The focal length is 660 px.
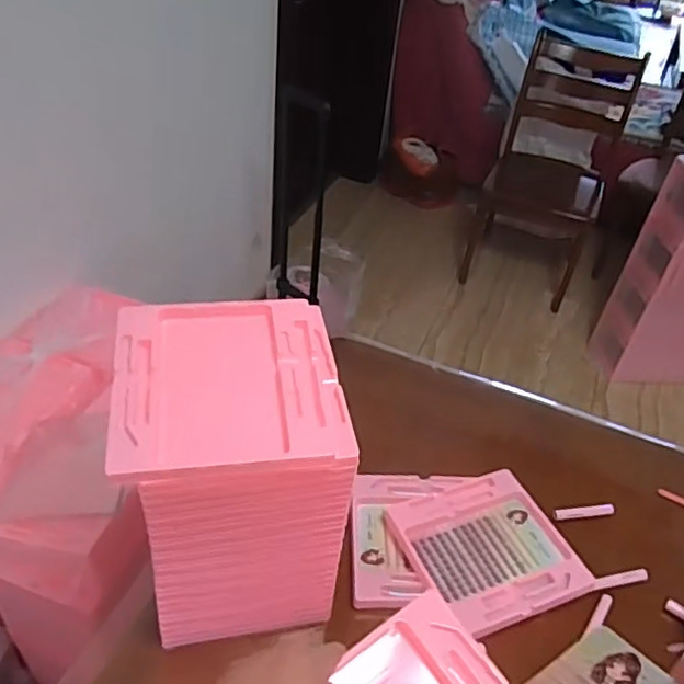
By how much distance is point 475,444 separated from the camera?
1040 millimetres

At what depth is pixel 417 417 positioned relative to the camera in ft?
3.49

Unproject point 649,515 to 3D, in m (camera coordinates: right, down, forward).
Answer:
(0.450, 0.254, 0.962)

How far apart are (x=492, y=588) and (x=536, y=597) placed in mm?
51

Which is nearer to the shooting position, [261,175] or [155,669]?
[155,669]

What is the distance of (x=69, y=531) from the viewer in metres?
0.97

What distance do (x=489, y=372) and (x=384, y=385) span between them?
4.625ft

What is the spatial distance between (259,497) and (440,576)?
0.32 metres

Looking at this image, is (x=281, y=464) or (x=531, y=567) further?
(x=531, y=567)

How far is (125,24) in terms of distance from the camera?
1.40 m

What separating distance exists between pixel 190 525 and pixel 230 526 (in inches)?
1.60

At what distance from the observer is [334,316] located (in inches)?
86.42

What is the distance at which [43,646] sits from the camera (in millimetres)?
1233

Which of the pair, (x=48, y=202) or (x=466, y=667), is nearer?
(x=466, y=667)

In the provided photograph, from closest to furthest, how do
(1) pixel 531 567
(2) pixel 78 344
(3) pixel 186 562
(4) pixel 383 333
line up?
(3) pixel 186 562 → (1) pixel 531 567 → (2) pixel 78 344 → (4) pixel 383 333

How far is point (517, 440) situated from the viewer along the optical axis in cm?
104.6

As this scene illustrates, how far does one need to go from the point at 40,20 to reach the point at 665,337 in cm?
211.0

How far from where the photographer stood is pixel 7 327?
128.7cm

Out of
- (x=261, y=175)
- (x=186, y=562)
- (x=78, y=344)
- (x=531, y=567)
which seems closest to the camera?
(x=186, y=562)

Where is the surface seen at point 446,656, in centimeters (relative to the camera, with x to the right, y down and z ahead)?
(8.4, 25.3, 52.9)

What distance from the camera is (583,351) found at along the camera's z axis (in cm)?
258.6

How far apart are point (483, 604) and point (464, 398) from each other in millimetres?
391

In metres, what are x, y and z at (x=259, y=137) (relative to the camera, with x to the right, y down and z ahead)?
(-0.256, -0.633, 2.038)
